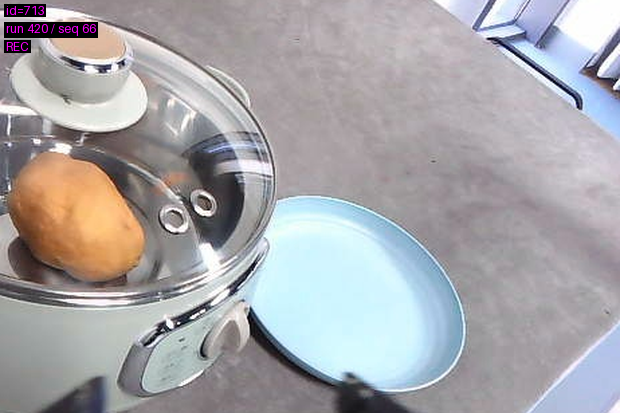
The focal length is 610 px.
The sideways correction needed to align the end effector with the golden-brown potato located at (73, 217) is 0.090 m left.
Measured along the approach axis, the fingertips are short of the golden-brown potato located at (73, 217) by 0.237 m.
